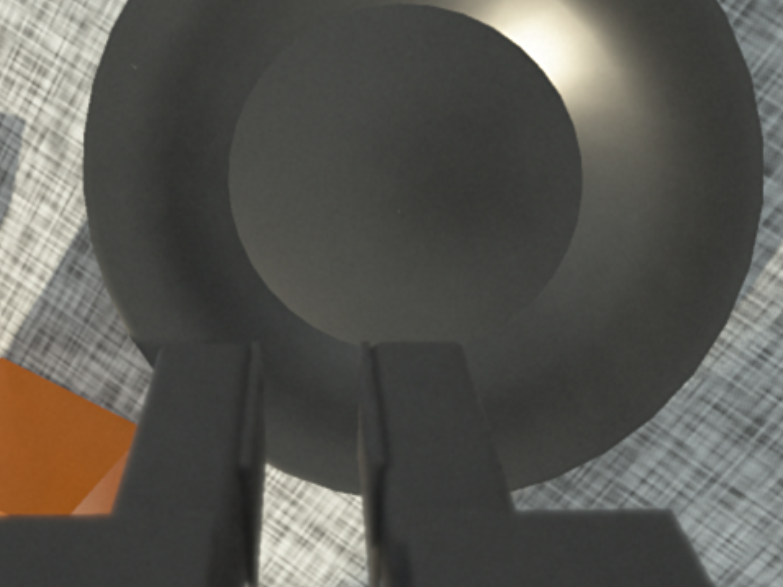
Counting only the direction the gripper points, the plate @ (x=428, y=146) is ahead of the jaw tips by 4 in.
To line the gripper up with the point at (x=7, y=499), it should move 3 in left and 3 in down.
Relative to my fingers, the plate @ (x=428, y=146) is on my right.
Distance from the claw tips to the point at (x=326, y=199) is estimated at 4 in.
